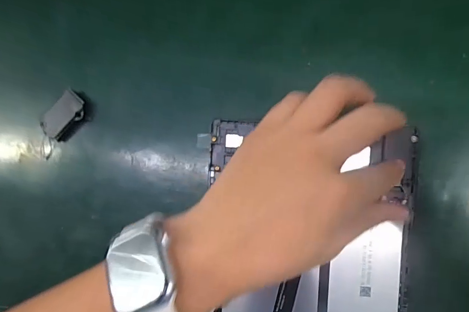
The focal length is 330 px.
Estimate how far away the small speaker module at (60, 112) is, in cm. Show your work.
Endpoints: (81, 97), (46, 136)
Actual size ~ 4.3 cm
Size in pixels = sqrt((81 - 46)**2 + (136 - 97)**2) = 52 px
Depth = focal length * actual size / size in pixels = 330 * 4.3 / 52 = 27.3 cm
